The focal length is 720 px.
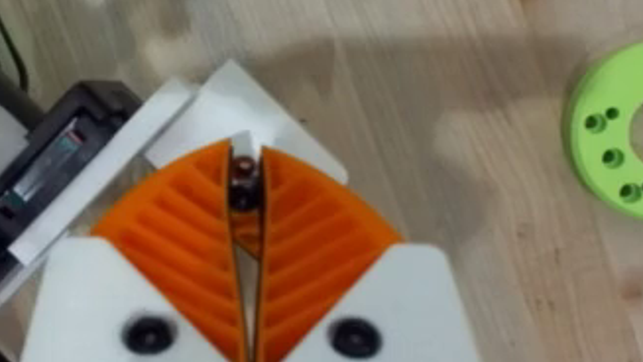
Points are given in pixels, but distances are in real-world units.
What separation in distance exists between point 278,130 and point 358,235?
0.077m

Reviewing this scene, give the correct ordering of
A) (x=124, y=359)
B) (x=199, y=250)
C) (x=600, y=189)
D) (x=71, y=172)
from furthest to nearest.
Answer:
(x=600, y=189) → (x=71, y=172) → (x=199, y=250) → (x=124, y=359)

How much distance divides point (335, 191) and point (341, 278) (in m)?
0.027

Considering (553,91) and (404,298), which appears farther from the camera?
(553,91)

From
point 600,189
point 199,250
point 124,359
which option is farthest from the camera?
point 600,189

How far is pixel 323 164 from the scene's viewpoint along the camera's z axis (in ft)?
0.726

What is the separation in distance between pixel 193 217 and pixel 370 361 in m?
0.051

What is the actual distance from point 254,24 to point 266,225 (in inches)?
9.84

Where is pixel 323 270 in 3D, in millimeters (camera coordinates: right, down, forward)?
(0, 17, 136)

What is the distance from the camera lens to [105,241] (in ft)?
0.443

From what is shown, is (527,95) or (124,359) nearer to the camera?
(124,359)

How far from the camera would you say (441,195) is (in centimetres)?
39.3

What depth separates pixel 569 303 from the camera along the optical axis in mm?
401

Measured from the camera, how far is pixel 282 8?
38.0cm

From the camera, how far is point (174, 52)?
384 millimetres

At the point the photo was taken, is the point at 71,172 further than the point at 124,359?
Yes

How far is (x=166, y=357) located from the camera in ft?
0.365

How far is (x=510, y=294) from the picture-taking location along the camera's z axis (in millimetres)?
401

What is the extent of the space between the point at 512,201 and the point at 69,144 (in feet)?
0.836

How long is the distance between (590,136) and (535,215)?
0.168 feet

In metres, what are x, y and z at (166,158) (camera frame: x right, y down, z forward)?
(-0.046, -0.007, 0.211)

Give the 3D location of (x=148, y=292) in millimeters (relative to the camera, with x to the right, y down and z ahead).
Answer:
(-30, 19, 123)

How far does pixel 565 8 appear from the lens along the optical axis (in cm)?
37.8
